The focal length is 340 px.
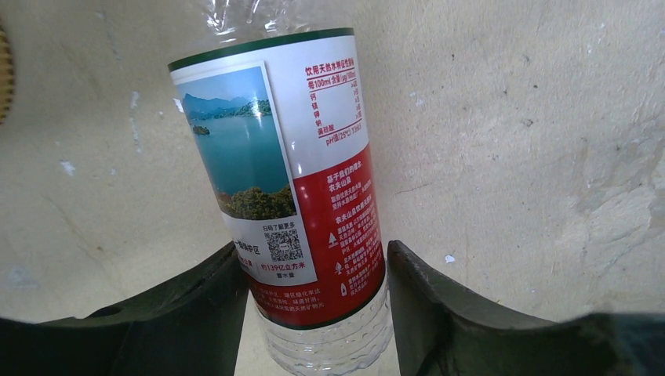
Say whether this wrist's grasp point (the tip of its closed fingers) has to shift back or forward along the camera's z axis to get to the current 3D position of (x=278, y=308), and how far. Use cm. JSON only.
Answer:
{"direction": "back", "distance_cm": 3.2}

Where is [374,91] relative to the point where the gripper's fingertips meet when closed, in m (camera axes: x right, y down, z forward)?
(0.025, -0.071, 0.010)

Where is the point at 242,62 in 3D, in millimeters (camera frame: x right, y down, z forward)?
(-24, -33, 85)

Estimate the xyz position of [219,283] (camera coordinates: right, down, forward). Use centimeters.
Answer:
(-3.6, 2.8, 10.3)

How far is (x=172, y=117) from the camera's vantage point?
0.163 metres

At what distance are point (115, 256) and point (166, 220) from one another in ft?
0.138

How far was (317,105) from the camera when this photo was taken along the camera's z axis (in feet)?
0.305

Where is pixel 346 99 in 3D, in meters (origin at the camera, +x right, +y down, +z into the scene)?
(0.003, -0.027, 0.099)

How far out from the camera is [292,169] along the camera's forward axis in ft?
0.314

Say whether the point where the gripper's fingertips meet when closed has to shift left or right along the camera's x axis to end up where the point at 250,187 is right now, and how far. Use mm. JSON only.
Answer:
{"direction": "left", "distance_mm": 18}

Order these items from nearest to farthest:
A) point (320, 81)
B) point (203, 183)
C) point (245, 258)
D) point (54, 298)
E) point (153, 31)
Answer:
point (320, 81) → point (245, 258) → point (153, 31) → point (203, 183) → point (54, 298)

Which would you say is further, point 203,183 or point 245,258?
point 203,183

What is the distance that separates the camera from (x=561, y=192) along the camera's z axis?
0.178 m

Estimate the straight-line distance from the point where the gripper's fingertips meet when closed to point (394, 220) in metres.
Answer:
0.053

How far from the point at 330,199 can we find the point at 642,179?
0.586 ft

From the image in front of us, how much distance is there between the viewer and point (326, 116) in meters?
0.095

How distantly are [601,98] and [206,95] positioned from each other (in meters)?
0.177

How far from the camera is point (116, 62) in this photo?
0.504 feet

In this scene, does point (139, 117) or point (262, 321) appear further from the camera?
point (139, 117)

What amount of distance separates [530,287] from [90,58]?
26.3cm

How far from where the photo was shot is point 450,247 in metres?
0.192

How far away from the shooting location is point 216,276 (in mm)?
101

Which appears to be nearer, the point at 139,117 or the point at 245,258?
the point at 245,258

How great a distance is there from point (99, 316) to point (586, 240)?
22.6 centimetres

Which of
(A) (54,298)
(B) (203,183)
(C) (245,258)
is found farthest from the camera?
(A) (54,298)

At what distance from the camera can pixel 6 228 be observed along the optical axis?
187mm

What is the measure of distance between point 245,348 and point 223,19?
0.194 metres
